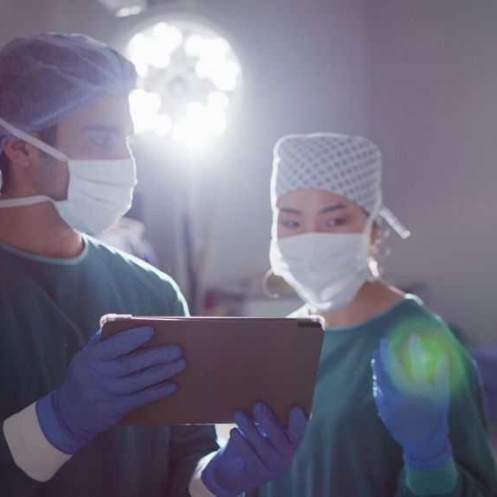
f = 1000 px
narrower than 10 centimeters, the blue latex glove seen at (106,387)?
Yes
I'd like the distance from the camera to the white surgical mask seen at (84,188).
Depth: 121 centimeters.
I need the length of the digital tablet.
It comes to about 24 centimeters.
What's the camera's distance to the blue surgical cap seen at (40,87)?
Approximately 119 centimeters.
